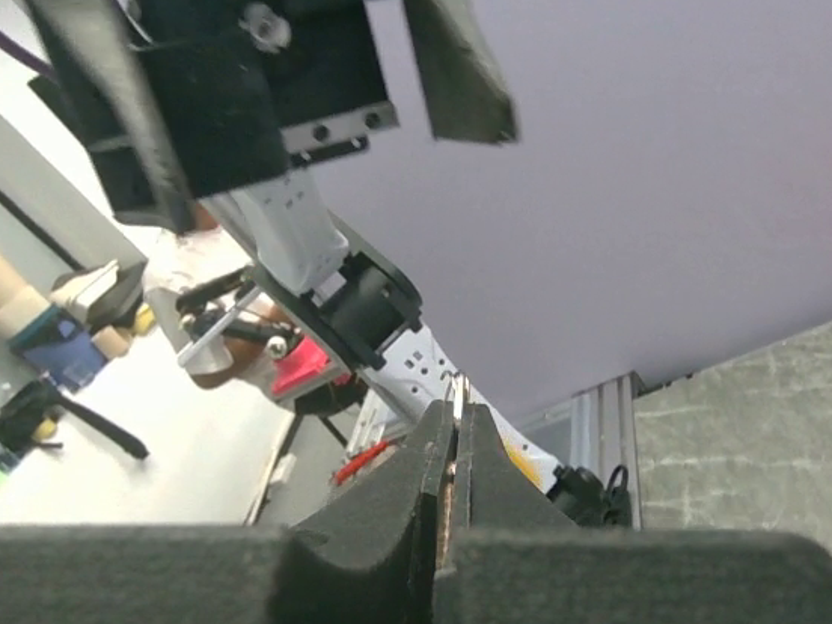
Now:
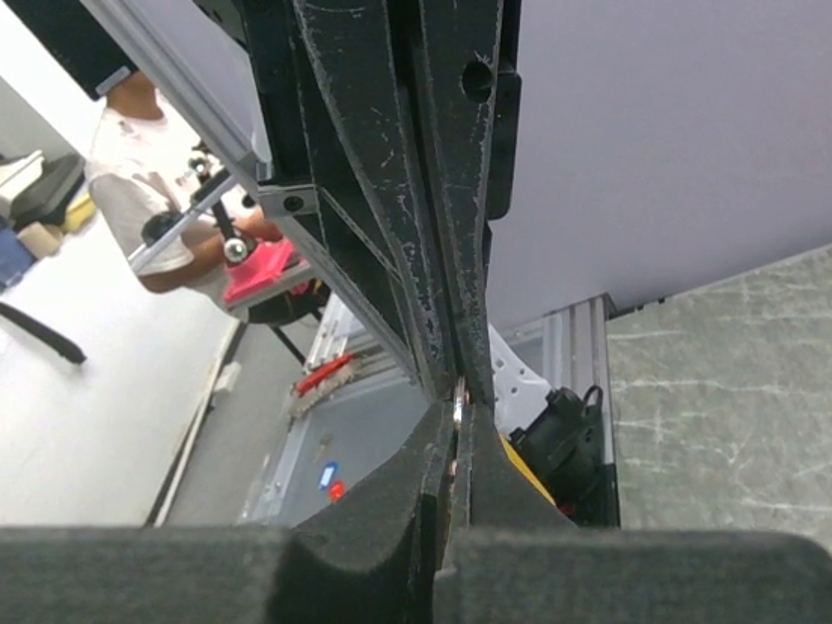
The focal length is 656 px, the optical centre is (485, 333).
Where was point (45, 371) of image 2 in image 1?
[111, 467]
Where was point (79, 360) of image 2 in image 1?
[142, 456]
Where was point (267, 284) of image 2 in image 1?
[311, 375]
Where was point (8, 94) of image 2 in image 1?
[89, 211]
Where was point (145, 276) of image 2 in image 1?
[195, 375]
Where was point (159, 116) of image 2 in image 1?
[214, 226]
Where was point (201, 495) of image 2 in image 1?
hidden
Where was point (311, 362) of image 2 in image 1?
[350, 450]
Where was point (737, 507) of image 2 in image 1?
hidden
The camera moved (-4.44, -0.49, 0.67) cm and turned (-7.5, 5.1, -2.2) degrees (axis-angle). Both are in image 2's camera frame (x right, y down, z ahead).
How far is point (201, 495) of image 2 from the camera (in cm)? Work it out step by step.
Match in image 1: hidden, so can't triangulate
Estimated depth ≈ 251.8 cm
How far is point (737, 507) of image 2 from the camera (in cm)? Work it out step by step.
Match in image 1: hidden, so can't triangulate
Estimated depth ≈ 60.8 cm
